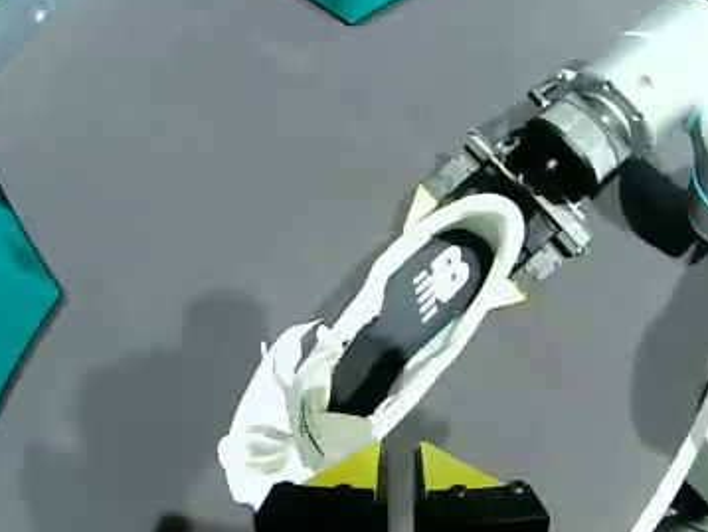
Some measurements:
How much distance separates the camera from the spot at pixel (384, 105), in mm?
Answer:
~391mm
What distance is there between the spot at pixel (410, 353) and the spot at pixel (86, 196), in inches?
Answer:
~13.4in
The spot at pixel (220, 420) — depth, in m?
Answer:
~0.321m
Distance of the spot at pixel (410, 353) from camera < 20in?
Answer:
yes
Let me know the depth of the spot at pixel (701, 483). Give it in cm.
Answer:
~55.0cm
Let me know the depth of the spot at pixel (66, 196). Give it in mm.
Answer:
~347mm
